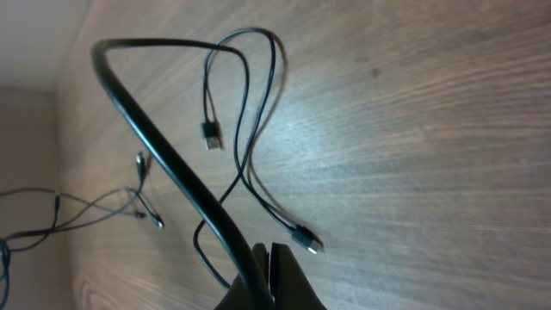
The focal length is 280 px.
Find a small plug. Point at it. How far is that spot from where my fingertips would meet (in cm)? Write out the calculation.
Where the fingertips would meet: pixel (272, 256), depth ≈ 9.5 cm
Small plug: pixel (209, 126), depth ≈ 28.7 cm
Ahead = object depth - fingertip depth = 28.7 - 9.5 = 19.2 cm
Right of the fingertips ≈ -6.5 cm
Down from the fingertips ≈ -6.4 cm
Total distance = √(ahead² + right² + down²) = √(19.2² + (-6.5)² + (-6.4)²) = 21.3 cm
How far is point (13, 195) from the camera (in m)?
0.763
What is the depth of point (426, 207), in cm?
15.6
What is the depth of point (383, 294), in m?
0.176
